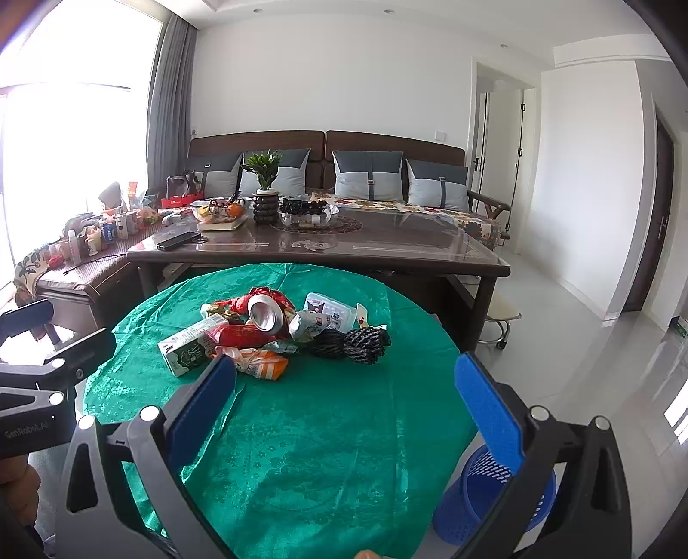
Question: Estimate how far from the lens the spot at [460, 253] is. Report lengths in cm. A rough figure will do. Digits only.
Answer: 82

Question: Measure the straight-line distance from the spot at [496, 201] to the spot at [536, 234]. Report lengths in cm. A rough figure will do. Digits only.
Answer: 107

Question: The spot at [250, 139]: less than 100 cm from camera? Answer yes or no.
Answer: no

